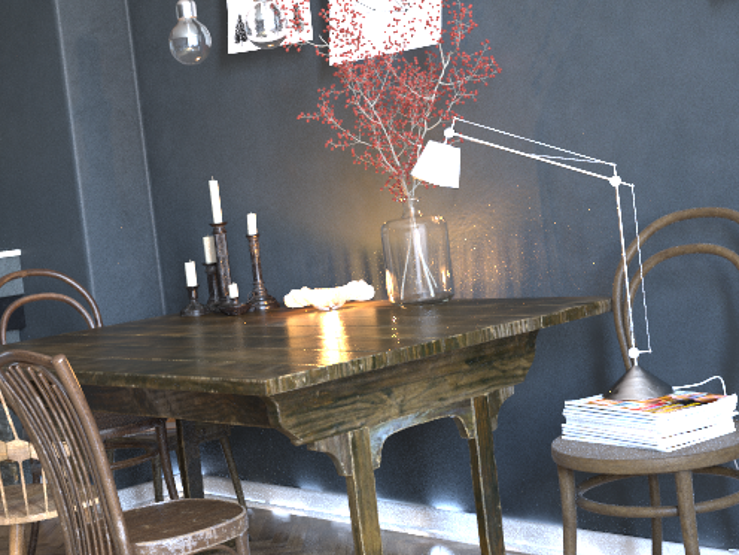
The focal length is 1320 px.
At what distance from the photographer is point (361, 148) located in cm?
401

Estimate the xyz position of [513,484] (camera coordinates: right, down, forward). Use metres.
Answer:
(0.40, 0.58, 3.74)

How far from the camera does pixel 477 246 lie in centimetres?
372

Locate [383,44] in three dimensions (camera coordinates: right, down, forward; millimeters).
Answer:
(40, -658, 3713)

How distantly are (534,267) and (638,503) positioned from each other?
67 cm

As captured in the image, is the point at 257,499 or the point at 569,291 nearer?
the point at 569,291

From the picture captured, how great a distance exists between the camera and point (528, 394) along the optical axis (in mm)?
3653

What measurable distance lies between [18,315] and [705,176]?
2.89 meters

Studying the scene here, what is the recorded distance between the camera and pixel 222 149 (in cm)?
451

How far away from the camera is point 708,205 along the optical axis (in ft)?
10.4

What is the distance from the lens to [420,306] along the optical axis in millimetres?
3495

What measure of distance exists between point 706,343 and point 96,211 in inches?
93.2

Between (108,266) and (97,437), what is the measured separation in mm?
2225

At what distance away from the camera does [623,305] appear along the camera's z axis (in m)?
3.13

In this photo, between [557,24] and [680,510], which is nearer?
[680,510]

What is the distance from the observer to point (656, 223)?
3130 millimetres

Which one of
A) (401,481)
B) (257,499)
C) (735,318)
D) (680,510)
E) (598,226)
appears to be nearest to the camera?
(680,510)

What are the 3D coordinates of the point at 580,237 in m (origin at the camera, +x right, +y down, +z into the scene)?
(0.55, -0.10, 3.45)

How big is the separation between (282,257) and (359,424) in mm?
1576

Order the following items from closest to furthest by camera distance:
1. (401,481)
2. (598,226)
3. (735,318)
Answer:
(735,318) < (598,226) < (401,481)

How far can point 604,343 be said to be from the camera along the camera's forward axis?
3.44 m

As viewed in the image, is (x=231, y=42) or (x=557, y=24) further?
(x=231, y=42)

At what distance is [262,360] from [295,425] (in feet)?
0.50
